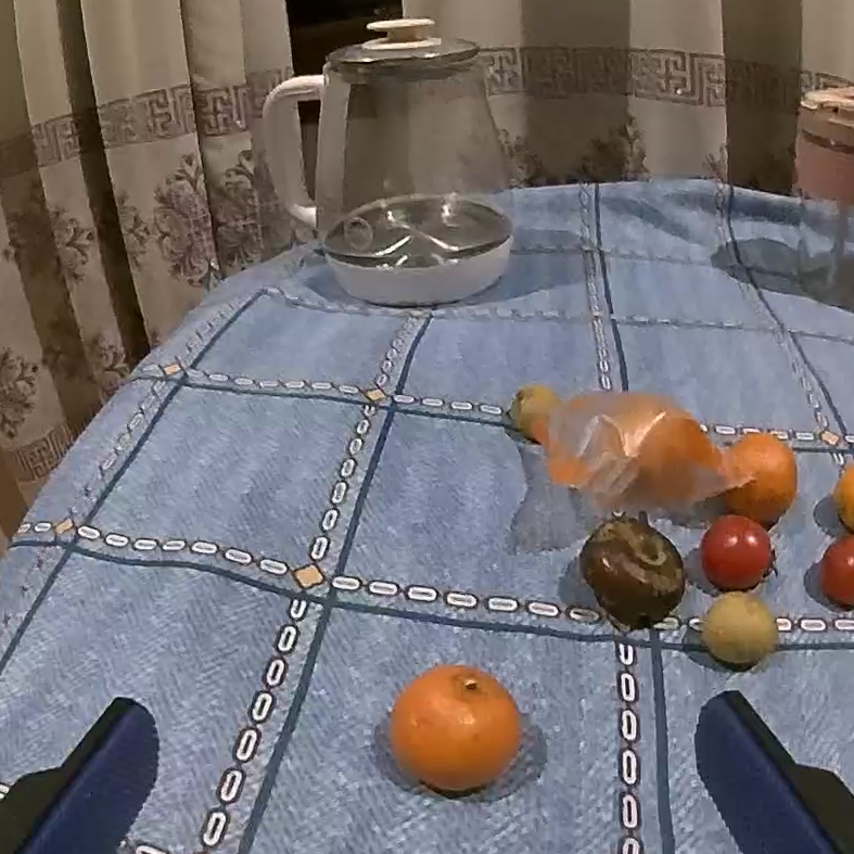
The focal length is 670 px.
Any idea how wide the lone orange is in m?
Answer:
Around 0.040 metres
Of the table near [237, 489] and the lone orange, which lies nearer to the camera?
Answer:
The lone orange
